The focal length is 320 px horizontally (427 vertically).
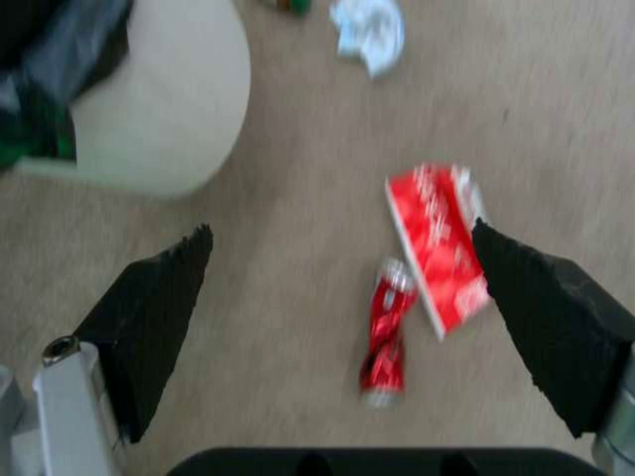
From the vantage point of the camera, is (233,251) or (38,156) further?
(233,251)

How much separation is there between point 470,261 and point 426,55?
243 millimetres

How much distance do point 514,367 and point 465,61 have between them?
32.8 centimetres

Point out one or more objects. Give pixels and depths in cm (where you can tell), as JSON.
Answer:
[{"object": "bin", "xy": [165, 120]}, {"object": "crushed red can", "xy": [385, 332], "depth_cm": 38.3}, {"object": "red-and-white carton", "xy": [439, 244], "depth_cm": 40.6}]

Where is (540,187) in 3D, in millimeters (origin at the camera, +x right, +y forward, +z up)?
(304, 440, 53)

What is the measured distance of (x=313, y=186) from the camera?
17.70 inches

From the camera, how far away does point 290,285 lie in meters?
0.428

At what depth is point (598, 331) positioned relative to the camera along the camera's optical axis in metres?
0.071

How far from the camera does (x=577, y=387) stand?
0.254 feet

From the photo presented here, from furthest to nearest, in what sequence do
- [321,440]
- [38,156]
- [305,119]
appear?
1. [305,119]
2. [321,440]
3. [38,156]

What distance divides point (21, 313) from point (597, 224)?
0.777 m

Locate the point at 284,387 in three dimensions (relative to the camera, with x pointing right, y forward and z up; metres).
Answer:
(-0.044, 0.406, -0.140)

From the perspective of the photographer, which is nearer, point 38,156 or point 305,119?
point 38,156

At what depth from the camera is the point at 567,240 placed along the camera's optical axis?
0.426 meters

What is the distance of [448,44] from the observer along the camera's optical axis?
48.2 centimetres

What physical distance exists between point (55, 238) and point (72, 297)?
0.070 meters

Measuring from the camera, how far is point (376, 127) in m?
0.462

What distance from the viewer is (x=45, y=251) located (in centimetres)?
44.4
